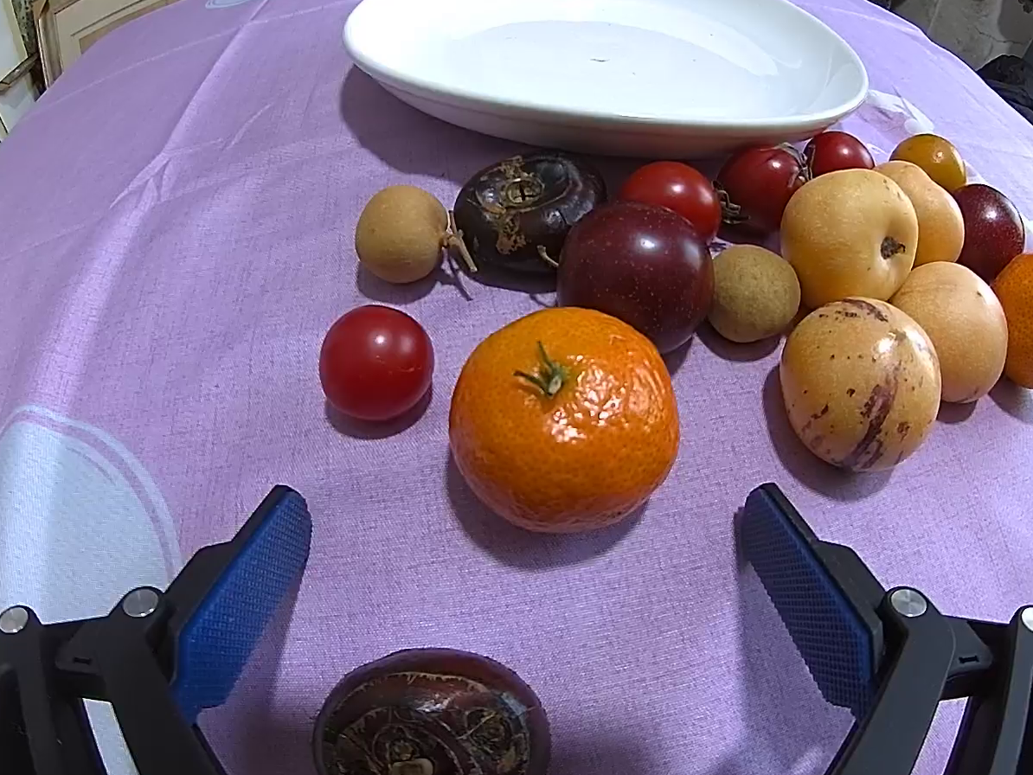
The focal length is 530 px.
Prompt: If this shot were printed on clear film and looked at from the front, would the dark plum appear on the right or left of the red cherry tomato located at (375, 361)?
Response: Right

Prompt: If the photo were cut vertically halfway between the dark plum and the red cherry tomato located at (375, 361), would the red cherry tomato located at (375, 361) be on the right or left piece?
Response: Left

